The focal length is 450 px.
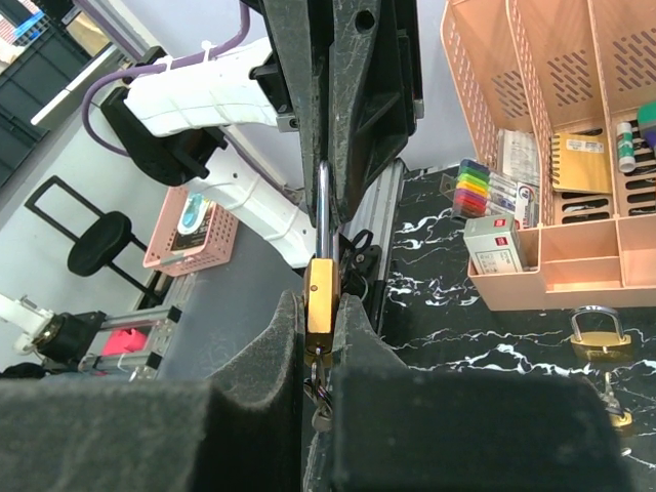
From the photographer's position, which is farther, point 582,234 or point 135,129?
point 582,234

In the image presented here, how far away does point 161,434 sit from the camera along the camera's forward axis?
32mm

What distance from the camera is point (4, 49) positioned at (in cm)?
223.7

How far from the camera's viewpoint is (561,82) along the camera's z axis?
0.622 m

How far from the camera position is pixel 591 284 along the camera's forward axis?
0.503 metres

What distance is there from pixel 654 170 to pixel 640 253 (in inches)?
5.93

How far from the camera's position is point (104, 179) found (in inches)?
96.62

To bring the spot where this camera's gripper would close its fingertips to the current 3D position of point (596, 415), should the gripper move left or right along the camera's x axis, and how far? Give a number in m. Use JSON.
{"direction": "right", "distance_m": 0.020}

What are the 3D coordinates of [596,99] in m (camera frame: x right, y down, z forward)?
(0.390, -0.212, 0.624)

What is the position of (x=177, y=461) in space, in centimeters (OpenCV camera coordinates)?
(-1.1, 1.6, 3.2)

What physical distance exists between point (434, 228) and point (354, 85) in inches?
22.86

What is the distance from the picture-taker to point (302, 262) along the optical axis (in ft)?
2.021

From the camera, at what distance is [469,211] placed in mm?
560

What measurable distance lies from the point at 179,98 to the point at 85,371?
2.887 ft

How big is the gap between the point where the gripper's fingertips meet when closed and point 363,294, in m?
0.561

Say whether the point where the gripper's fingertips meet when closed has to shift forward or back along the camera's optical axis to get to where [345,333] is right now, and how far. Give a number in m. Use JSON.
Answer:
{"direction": "back", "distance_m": 0.046}

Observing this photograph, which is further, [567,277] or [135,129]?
[567,277]

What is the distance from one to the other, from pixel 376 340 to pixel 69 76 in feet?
9.269

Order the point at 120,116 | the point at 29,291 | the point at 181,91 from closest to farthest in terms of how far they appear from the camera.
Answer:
the point at 181,91 < the point at 120,116 < the point at 29,291

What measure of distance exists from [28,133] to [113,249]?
80.7 centimetres

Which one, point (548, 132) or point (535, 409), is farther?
point (548, 132)

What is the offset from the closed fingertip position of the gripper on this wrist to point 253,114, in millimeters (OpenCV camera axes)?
(-63, -132, 236)

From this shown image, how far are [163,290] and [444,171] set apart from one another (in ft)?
6.966

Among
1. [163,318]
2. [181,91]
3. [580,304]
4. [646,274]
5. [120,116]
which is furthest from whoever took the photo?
[163,318]

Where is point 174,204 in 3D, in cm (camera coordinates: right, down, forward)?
(-38.4, -10.4, 113.9)

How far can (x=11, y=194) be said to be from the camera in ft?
6.887

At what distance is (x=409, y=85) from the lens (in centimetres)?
21.4
